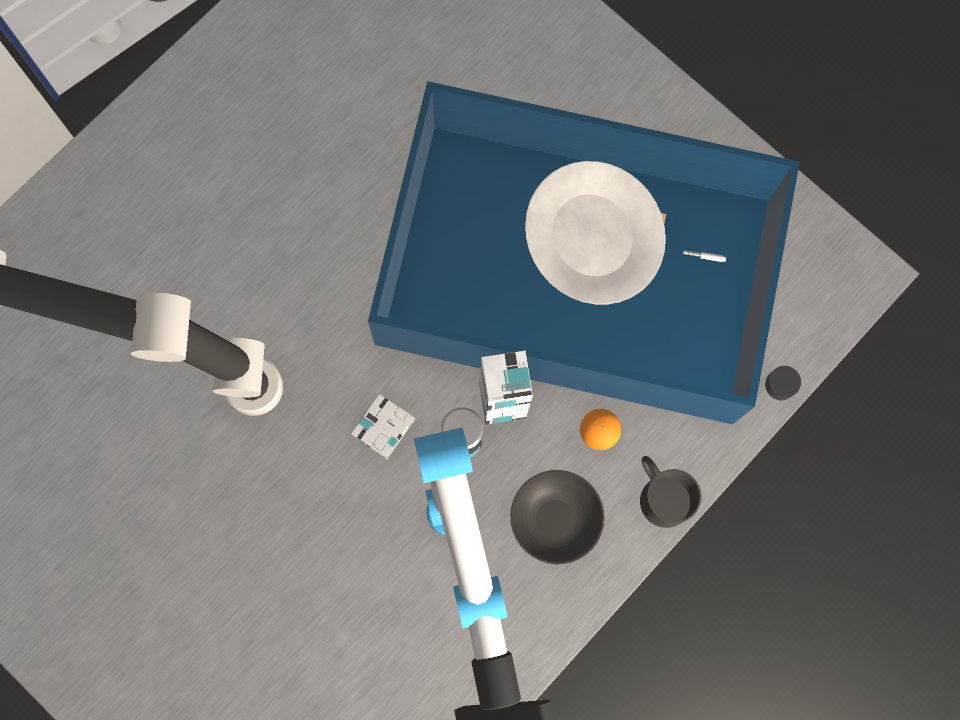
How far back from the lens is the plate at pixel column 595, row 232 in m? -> Maybe 2.20 meters.
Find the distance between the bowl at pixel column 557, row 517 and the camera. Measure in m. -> It's 2.17 meters away.
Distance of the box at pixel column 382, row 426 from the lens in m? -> The box at pixel column 382, row 426 sits about 2.17 meters away.
